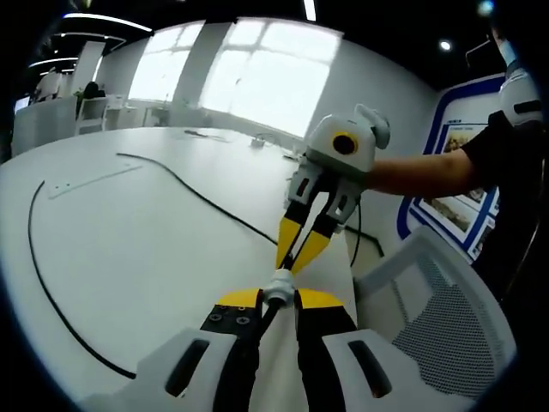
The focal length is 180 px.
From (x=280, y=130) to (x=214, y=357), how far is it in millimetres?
2446

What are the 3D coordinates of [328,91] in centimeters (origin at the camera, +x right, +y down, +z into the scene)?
(63.8, -145.9, 187.6)

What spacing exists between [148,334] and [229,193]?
366 mm

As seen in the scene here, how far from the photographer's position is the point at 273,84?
2053 mm

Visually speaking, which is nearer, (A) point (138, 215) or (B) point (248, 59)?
(A) point (138, 215)

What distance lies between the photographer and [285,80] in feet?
6.547

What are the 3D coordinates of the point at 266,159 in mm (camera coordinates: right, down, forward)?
(-64, -269, 976)

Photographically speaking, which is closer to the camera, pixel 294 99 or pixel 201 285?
pixel 201 285

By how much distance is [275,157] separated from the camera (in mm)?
1128

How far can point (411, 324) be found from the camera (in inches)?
6.21

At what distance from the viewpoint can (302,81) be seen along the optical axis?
1.952 m

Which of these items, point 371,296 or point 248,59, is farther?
point 248,59

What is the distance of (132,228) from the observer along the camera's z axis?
0.210 metres

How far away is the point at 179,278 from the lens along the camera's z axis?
183 millimetres

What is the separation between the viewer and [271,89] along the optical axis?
208.5cm

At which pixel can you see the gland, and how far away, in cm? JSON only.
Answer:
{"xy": [280, 282], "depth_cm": 11.7}

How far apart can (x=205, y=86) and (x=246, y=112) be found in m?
0.893

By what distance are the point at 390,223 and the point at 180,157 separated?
2475 millimetres
